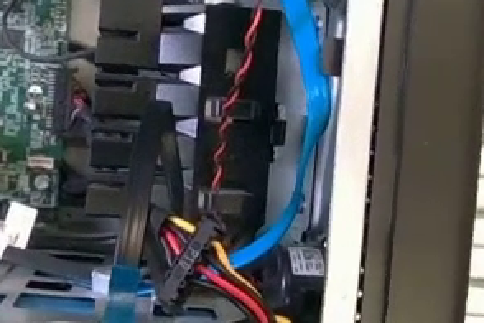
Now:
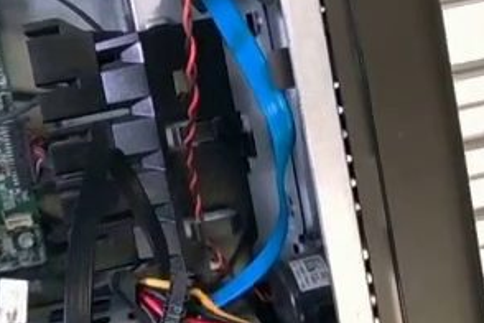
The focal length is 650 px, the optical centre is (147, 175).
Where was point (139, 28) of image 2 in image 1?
[207, 2]
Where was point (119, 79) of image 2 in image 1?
[176, 44]
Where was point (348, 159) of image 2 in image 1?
[371, 152]
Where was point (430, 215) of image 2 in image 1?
[432, 226]
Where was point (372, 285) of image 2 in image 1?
[363, 279]
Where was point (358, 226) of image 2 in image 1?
[364, 218]
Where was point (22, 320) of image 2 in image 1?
[21, 245]
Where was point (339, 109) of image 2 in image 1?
[375, 105]
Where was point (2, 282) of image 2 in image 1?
[14, 205]
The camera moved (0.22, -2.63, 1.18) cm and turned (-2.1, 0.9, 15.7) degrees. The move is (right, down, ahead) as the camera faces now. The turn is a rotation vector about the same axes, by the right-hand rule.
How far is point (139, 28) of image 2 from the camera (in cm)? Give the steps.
Match in image 1: (207, 2)
Lens distortion: small
Corrected for the turn = (207, 2) rotated by (2.1, -0.9, -15.7) degrees = (145, -32)
Shift in y = -32 - 28 = -60 px
Pixels from centre = -32 - 175 = -207 px
Depth = (focal length × move down - pixels from centre × move ahead) / shift = (650 × (-2.63) - (-207) × 1.18) / (-60) = (-1709.5 - (-244.26)) / (-60) = -1465.24 / (-60) = 24.4 cm
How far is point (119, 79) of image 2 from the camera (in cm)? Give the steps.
Match in image 1: (176, 44)
Lens distortion: small
Corrected for the turn = (176, 44) rotated by (2.1, -0.9, -15.7) degrees = (126, 18)
Shift in y = 18 - 79 = -61 px
Pixels from centre = 18 - 175 = -157 px
Depth = (focal length × move down - pixels from centre × move ahead) / shift = (650 × (-2.63) - (-157) × 1.18) / (-61) = (-1709.5 - (-185.26)) / (-61) = -1524.24 / (-61) = 25.0 cm
